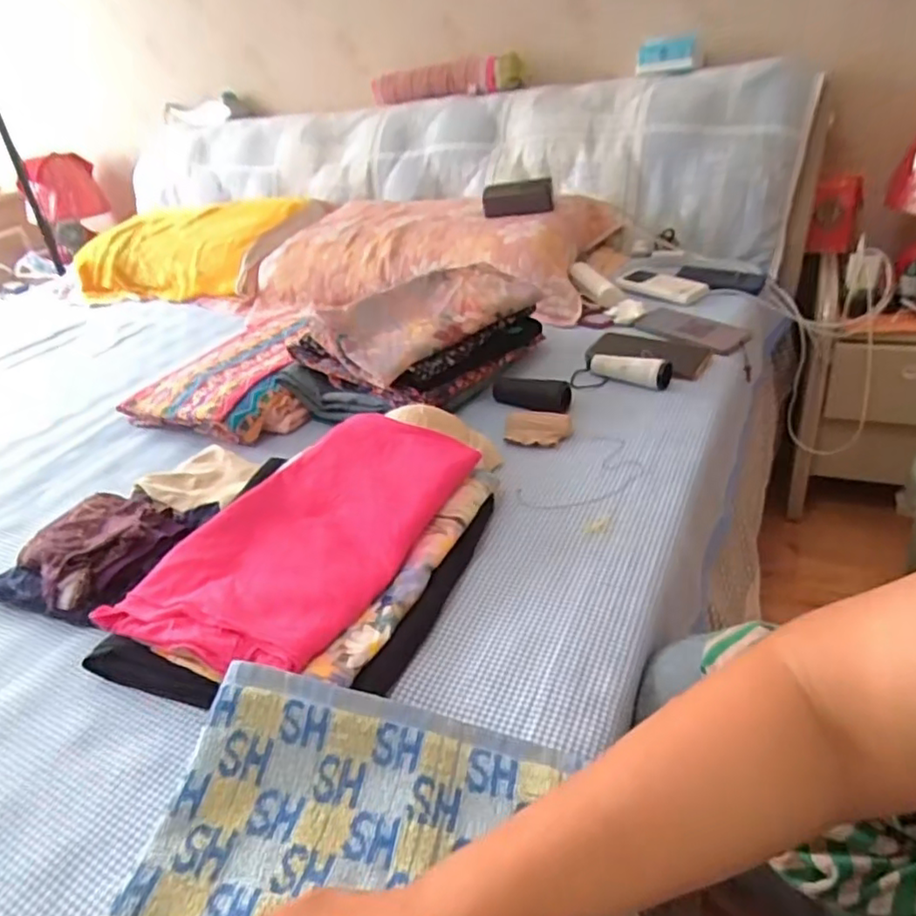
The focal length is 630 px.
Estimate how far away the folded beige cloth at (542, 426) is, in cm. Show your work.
Edges: (504, 427), (572, 432)
Real size ≈ 8.3 cm
Apparent size = sqrt((572 - 504)^2 + (432 - 427)^2) = 68 px
Distance = focal length * real size / apparent size = 630 * 8.3 / 68 = 76.9 cm
